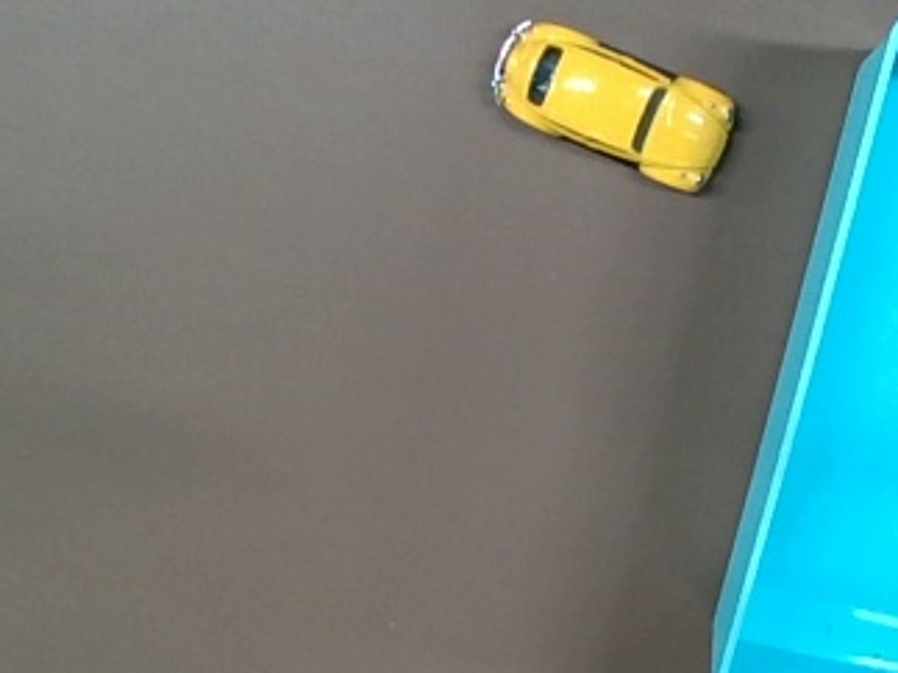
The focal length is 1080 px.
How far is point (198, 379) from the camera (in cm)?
55.2
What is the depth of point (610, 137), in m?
0.478
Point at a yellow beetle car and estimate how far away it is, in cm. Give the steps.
Location: (565, 82)
Endpoints: (502, 53), (720, 150)
Size in the image = √((720 − 502)² + (150 − 53)²) = 239 px
Actual size ≈ 10.9 cm
Depth = focal length × actual size ÷ size in the image = 1080 × 10.9 ÷ 239 = 49.3 cm
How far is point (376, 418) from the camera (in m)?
0.551
